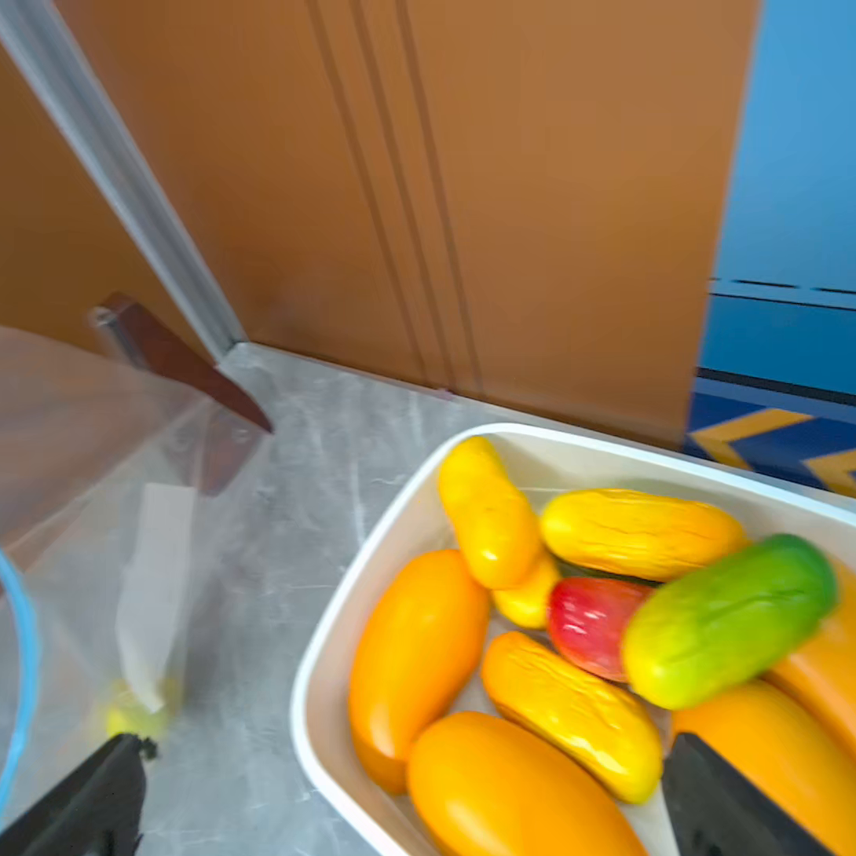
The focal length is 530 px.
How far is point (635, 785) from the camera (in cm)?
30.0
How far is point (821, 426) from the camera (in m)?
0.394
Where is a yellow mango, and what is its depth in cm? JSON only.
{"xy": [621, 532], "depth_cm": 32.6}
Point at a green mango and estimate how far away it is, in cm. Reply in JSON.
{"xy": [721, 623], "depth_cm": 27.3}
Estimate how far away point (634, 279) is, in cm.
38.8
